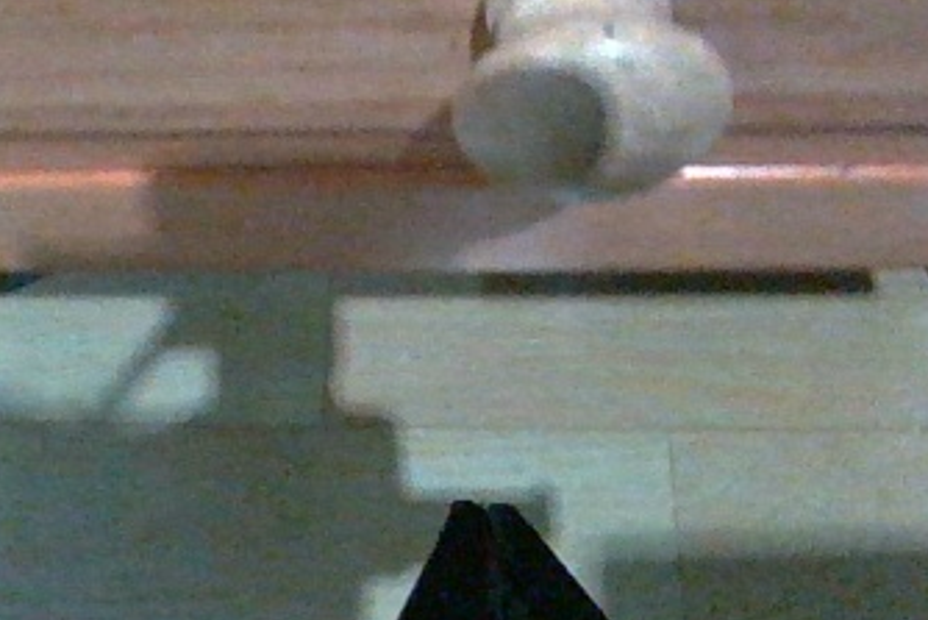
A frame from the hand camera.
To reach the round knob seen at (x=595, y=95), how far do I go left or right, up or down, forward or back? [metres] 0.009 m right / 0.039 m up / 0.012 m forward
